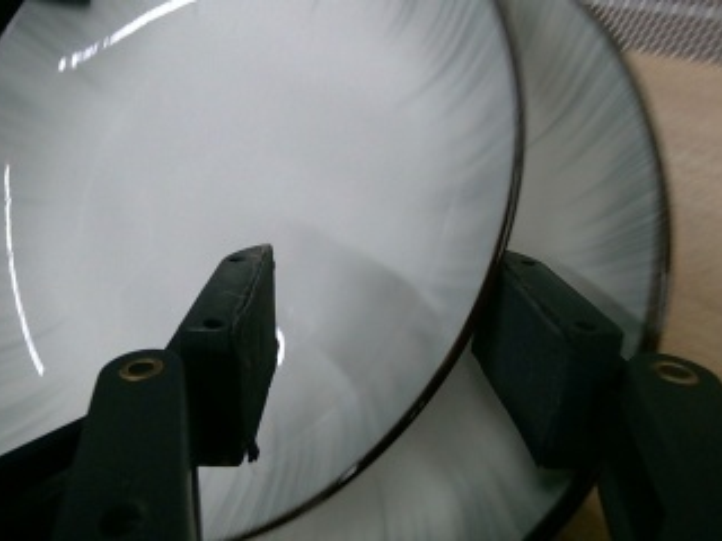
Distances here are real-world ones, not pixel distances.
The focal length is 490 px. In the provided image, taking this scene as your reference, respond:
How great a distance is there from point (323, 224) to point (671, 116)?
91mm

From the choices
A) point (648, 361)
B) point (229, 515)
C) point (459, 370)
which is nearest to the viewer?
point (648, 361)

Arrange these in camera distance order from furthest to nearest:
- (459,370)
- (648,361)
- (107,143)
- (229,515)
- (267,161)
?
(107,143) > (267,161) > (229,515) > (459,370) > (648,361)

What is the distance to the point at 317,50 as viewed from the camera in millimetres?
147

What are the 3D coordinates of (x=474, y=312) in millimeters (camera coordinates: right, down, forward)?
(22, 8, 97)

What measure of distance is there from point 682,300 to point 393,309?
64 mm

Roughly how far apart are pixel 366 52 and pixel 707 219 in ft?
0.305

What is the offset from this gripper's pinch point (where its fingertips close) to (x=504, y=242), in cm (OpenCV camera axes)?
(2.4, -1.2, -1.7)

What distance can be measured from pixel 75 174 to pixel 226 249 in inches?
3.16

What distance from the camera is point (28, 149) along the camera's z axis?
19.2 centimetres

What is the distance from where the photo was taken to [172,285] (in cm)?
16.3

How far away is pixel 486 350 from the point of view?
93mm

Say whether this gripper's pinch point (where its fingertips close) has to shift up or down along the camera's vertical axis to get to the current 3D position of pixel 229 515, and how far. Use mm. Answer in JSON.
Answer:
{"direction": "down", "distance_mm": 54}

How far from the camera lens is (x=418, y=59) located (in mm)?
121

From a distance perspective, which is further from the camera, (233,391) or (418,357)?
(418,357)

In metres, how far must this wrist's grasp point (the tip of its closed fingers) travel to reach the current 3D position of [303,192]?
0.048

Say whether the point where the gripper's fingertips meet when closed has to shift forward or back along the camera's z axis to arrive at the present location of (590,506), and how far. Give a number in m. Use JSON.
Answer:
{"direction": "back", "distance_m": 0.021}

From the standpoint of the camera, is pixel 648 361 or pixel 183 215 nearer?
pixel 648 361

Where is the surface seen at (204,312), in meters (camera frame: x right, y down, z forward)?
(-0.024, 0.006, 0.075)

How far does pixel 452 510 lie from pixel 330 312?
52mm

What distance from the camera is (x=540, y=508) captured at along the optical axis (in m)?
0.079

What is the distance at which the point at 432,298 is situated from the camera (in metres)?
0.103

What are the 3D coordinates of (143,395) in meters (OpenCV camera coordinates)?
(-0.028, 0.016, 0.061)

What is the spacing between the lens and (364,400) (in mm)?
122

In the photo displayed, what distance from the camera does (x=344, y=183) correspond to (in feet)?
0.443

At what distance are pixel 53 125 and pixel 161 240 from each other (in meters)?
0.076

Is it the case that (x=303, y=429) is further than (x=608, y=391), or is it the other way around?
(x=303, y=429)
